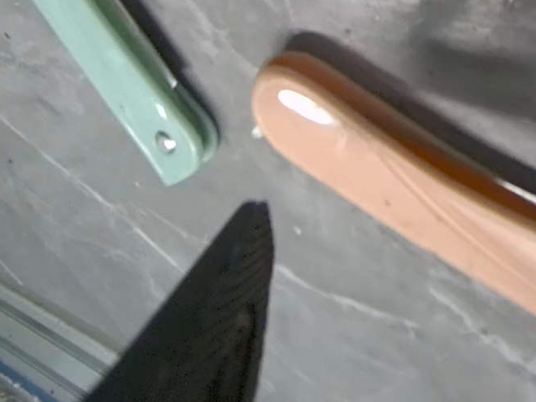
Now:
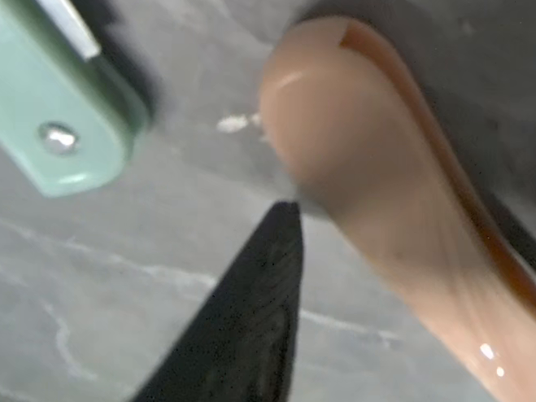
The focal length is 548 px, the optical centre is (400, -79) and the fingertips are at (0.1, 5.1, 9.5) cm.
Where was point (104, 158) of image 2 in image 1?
[188, 155]
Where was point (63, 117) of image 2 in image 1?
[165, 127]
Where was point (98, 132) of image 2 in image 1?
[182, 136]
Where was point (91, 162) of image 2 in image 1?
[182, 158]
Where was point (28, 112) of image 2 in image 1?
[148, 125]
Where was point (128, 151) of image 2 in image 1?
[202, 151]
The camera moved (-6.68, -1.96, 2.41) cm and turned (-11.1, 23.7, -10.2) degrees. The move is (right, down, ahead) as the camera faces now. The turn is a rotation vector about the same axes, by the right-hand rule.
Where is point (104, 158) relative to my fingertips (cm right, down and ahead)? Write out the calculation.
Match in image 1: (188, 155)
Lens distortion: small
With the camera's turn undone = (188, 155) rotated by (11.1, -23.7, 10.2) degrees = (-160, 16)
Shift in x = -160 − 104 = -264 px
Pixels from centre = -160 − 400 = -560 px
Depth = (focal length × move right − pixels from centre × move ahead) ÷ shift = (548 × (-6.68) − (-560) × 2.41) ÷ (-264) = (-3660.64 − (-1349.6)) ÷ (-264) = -2311.04 ÷ (-264) = 8.8 cm
Right of the camera ≈ -4.8 cm
Down from the camera ≈ 3.5 cm
From the fingertips = (right, down, depth) − fingertips = (-4.8, 3.5, 8.8) − (0.1, 5.1, 9.5) = (-4.9, -1.6, -0.7) cm
Is that point where the fingertips would close? maybe
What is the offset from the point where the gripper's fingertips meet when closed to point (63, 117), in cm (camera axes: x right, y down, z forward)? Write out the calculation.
Match in image 1: (165, 127)
Lens distortion: small
With the camera's turn undone = (165, 127) rotated by (11.1, -23.7, 10.2) degrees = (-197, -19)
Shift in x = -197 − 63 = -260 px
Pixels from centre = -197 − 400 = -597 px
Depth = (focal length × move right − pixels from centre × move ahead) ÷ shift = (548 × (-6.68) − (-597) × 2.41) ÷ (-260) = (-3660.64 − (-1438.77)) ÷ (-260) = -2221.87 ÷ (-260) = 8.5 cm
Right of the camera ≈ -5.3 cm
Down from the camera ≈ 2.9 cm
From the fingertips = (right, down, depth) − fingertips = (-5.3, 2.9, 8.5) − (0.1, 5.1, 9.5) = (-5.4, -2.2, -1.0) cm
Is that point where the fingertips would close? no
